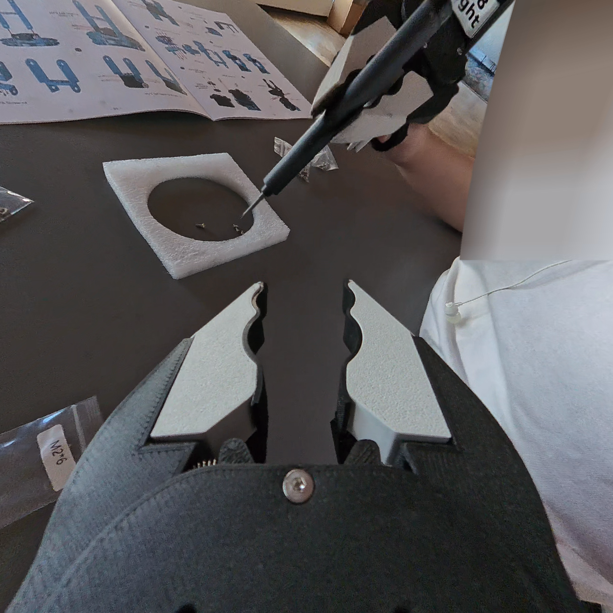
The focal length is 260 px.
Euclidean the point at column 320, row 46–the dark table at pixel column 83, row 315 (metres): 5.482
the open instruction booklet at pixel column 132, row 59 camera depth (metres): 0.284
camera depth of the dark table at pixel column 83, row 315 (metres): 0.164
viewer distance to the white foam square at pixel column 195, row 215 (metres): 0.235
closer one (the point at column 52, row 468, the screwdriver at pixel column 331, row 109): point at column 52, row 468
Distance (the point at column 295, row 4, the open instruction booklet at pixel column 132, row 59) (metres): 5.709
